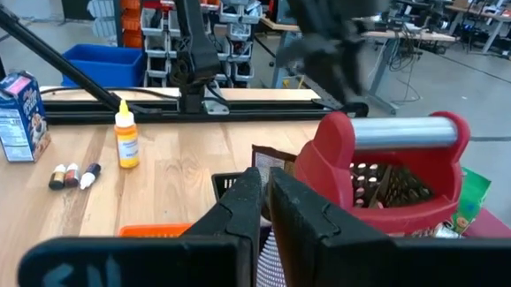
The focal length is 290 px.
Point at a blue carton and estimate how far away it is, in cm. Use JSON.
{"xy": [14, 96], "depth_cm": 40.8}
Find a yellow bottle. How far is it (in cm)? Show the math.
Position in the image: (125, 127)
Edge pixels: (121, 100), (131, 167)
Size in pixels = √((131 - 121)² + (167 - 100)²) = 68 px
Actual size ≈ 11.4 cm
Distance from the camera = focal length · actual size / size in pixels = 290 · 11.4 / 68 = 48.6 cm
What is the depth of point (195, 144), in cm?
56.8
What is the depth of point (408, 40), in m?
2.52
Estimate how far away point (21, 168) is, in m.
0.45
